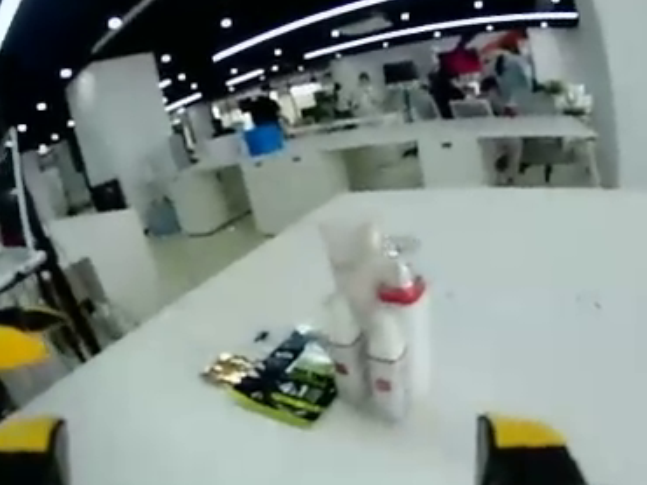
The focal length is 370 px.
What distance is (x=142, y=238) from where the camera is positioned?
79.87 inches

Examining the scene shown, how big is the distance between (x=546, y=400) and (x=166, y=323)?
1.937 feet

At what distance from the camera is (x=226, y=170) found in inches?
151.47

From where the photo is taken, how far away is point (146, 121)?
4.097 metres

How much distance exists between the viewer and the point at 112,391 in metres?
0.422

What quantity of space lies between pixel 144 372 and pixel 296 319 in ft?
0.789

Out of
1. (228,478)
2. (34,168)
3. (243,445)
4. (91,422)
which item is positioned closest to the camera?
(228,478)

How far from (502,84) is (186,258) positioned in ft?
12.101

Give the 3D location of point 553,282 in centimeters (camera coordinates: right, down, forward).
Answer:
(34.9, 5.4, 47.0)

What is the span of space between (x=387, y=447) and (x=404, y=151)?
526.4 centimetres

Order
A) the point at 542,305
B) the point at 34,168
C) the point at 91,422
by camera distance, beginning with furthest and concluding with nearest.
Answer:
the point at 34,168, the point at 542,305, the point at 91,422

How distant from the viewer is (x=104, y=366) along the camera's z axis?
1.584 feet

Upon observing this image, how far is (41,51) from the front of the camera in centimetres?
275.4

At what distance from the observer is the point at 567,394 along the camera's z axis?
0.932 feet

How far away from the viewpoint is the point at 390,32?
17.074 feet

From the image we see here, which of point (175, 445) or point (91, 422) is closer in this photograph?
point (175, 445)

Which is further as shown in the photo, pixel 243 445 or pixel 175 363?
pixel 175 363

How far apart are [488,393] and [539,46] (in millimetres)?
6177

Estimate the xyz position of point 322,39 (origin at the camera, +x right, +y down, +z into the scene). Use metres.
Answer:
(0.084, -3.328, 5.360)

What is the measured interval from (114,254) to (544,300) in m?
2.053

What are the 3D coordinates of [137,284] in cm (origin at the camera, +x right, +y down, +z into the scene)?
(-110.3, 24.6, 196.8)

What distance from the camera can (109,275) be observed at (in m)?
1.797
